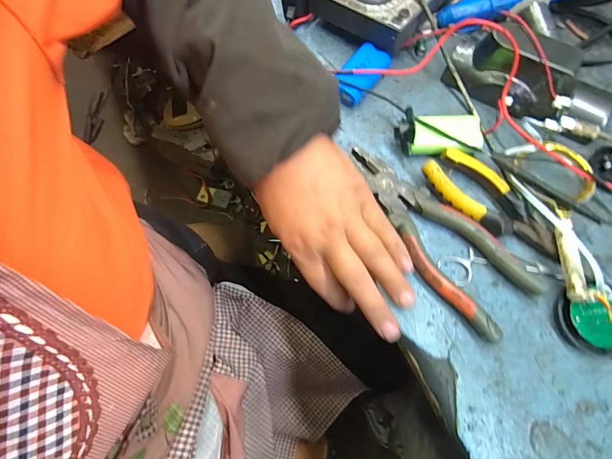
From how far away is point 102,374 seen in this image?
0.526ft

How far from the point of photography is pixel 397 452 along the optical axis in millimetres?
963

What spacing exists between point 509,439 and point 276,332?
31.9 centimetres

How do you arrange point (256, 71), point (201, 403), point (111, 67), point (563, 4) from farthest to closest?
point (111, 67)
point (563, 4)
point (201, 403)
point (256, 71)

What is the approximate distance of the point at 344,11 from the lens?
14.65 inches

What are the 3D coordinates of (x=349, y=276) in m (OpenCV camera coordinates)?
(0.034, 0.036, 0.289)

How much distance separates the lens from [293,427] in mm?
565

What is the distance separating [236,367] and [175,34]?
35.2cm

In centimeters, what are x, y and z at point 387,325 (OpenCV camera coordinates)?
(6.4, 7.5, 29.0)

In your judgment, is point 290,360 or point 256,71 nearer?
point 256,71

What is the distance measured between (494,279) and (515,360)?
0.064m

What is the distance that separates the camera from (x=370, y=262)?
295mm

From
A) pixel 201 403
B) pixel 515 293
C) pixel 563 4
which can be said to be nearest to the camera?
pixel 515 293

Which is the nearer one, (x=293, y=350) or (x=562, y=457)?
(x=562, y=457)

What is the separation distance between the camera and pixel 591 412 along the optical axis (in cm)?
27.7

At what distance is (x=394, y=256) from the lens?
30.0 cm

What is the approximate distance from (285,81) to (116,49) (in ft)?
4.583

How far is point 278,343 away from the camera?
0.529 m

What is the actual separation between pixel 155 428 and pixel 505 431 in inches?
10.16

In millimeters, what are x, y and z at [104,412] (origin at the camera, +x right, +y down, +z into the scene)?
(-90, 82, 166)

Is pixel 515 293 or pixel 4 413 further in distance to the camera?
pixel 515 293

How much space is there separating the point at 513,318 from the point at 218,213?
3.323ft

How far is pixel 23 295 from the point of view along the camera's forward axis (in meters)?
0.124
